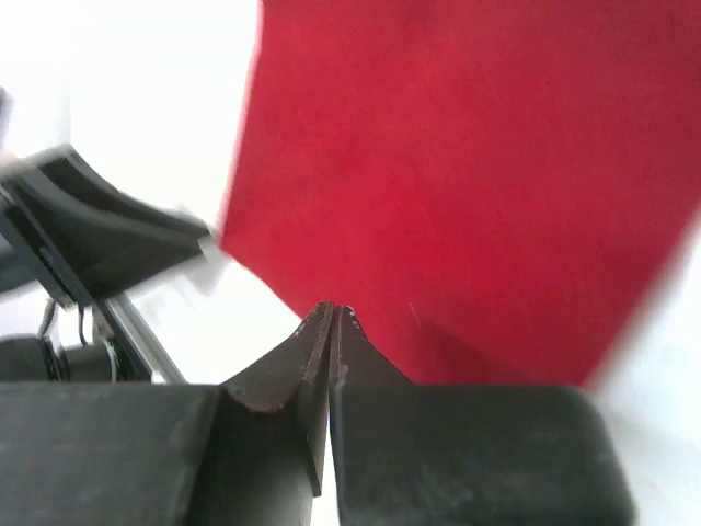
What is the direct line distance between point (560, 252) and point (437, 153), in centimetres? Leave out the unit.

6.7

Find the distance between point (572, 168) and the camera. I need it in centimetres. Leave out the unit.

15.1

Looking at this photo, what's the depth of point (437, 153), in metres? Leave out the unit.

0.189

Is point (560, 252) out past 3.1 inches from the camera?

yes

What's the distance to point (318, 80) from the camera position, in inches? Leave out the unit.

9.3

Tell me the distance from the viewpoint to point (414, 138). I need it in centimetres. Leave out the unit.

19.7

